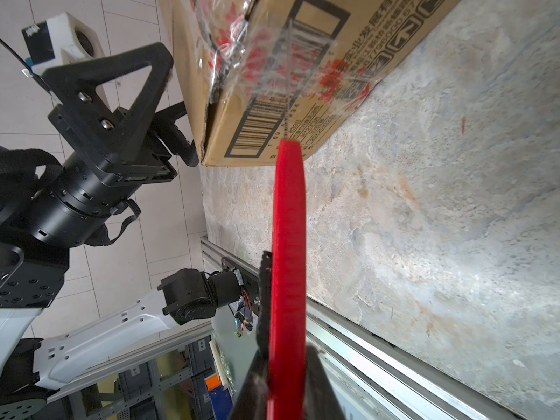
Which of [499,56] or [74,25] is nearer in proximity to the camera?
[499,56]

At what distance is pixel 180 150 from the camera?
0.276 m

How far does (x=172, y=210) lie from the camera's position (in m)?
0.713

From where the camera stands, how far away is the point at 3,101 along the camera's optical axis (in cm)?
52.9

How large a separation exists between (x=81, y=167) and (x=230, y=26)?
17.6 centimetres

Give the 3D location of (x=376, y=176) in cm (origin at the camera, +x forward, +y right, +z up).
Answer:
(21.5, 8.7, 2.7)

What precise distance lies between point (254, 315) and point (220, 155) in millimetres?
338

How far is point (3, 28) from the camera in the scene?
1.730ft

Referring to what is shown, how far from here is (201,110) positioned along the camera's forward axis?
178 millimetres

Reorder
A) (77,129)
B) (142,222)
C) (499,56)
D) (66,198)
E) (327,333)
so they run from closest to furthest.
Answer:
1. (499,56)
2. (77,129)
3. (66,198)
4. (327,333)
5. (142,222)

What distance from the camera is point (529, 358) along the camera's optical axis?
0.455ft

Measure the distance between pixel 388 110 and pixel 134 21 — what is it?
744 mm

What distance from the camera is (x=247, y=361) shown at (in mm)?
532

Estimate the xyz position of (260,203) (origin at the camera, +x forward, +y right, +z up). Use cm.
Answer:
(40.4, -3.3, 0.8)

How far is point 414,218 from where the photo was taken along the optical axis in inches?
7.47

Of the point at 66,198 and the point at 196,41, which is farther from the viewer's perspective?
the point at 66,198

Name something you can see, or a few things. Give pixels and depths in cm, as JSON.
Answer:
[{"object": "printed barcode", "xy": [259, 123], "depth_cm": 18.7}, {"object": "knife", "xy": [288, 236], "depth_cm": 7.9}]

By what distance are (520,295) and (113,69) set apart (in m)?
0.298
